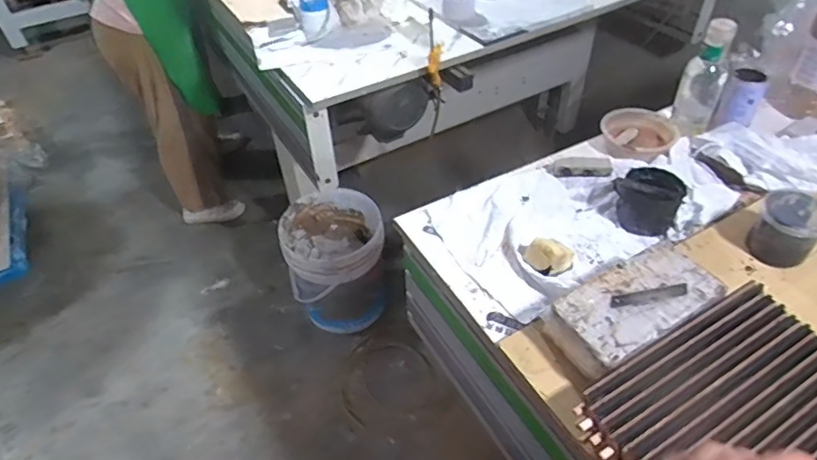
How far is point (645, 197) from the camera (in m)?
0.813
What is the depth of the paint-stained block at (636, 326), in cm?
68.0
